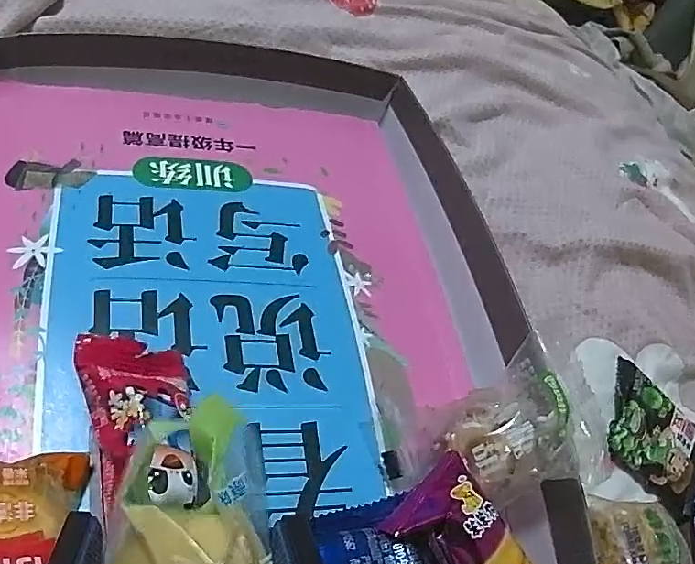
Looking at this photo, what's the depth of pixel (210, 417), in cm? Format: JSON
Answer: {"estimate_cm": 11.6}
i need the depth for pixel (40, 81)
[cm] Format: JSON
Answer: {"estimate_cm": 23.5}
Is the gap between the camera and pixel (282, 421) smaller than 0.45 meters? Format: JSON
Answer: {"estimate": true}
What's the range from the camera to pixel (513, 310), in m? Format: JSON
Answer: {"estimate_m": 0.225}
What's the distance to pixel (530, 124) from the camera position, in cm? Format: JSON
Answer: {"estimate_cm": 40.5}
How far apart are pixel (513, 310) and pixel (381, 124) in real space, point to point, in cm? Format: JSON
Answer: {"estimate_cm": 13.6}
